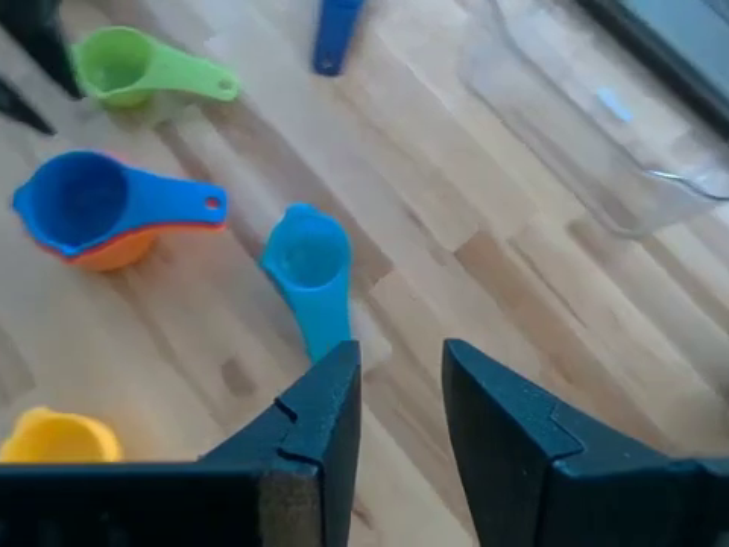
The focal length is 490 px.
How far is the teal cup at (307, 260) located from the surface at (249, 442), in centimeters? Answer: 33.3
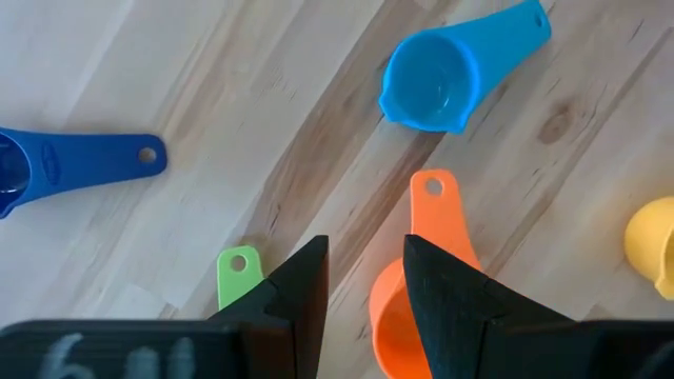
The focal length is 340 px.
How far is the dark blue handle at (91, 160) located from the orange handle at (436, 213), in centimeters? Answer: 22.2
